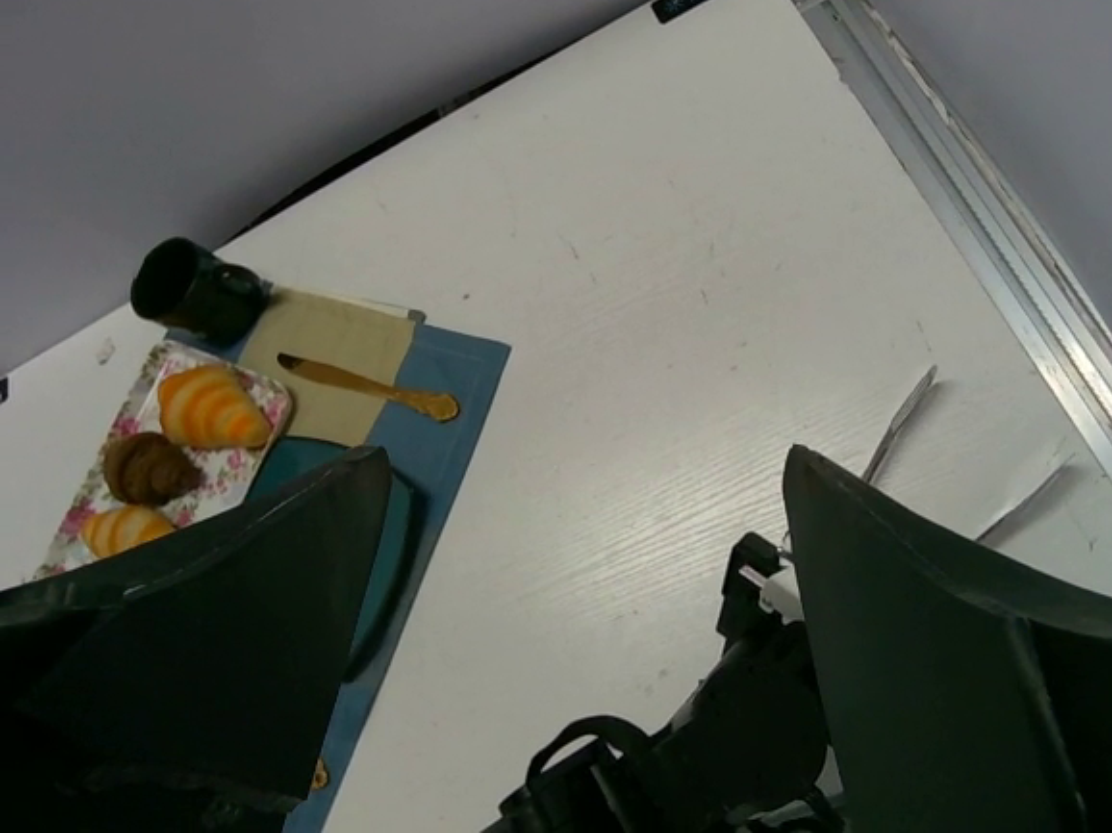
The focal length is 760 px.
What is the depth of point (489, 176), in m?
0.75
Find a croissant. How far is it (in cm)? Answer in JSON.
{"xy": [212, 410], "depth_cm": 71.4}
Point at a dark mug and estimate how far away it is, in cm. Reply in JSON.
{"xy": [185, 289], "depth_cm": 76.6}
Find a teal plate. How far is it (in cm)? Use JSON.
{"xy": [293, 456], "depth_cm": 69.1}
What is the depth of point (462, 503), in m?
0.64
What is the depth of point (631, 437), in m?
0.61
